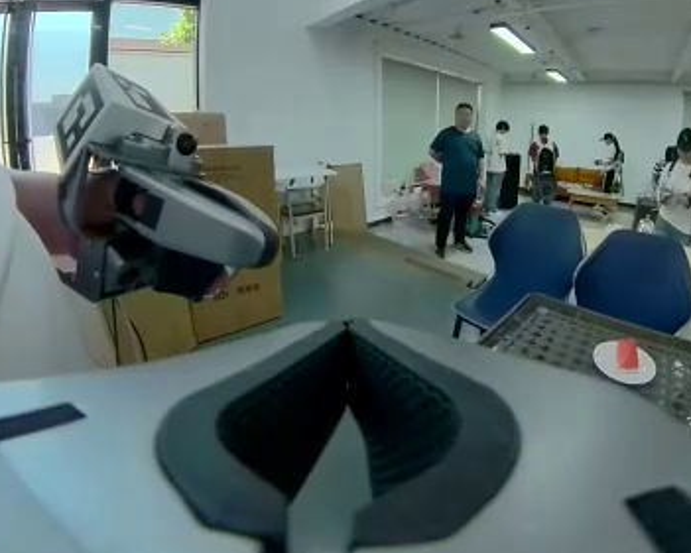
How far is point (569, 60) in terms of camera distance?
3.161m

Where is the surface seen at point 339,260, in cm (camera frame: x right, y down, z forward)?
(-5.7, -14.6, 286.7)

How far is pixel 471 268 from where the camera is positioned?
2.727 meters

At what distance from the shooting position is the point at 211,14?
6.324 feet

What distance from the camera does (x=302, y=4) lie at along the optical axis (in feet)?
7.557

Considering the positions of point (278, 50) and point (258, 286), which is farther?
point (278, 50)

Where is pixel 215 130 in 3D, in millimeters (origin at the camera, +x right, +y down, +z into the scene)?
(-902, -938, 1751)

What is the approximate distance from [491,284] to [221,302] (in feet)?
4.633

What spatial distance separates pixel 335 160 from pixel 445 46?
2842 mm

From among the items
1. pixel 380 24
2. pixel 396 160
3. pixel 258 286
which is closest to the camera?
pixel 258 286

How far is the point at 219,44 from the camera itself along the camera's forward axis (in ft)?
6.925

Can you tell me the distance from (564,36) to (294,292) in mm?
4601

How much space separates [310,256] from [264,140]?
131.1 cm

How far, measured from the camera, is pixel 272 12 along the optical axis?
86.49 inches

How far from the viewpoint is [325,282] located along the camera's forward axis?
2442 mm

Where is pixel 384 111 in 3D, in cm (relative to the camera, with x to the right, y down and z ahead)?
(55.9, -229.1, 369.3)

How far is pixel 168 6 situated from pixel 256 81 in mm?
1228

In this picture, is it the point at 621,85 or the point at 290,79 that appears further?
the point at 621,85

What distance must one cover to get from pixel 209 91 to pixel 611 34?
4.915m

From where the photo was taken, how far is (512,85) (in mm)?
4647

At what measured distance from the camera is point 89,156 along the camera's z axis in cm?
13.6

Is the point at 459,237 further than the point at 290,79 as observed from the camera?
Yes

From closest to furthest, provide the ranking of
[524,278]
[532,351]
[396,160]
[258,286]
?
[532,351]
[524,278]
[258,286]
[396,160]
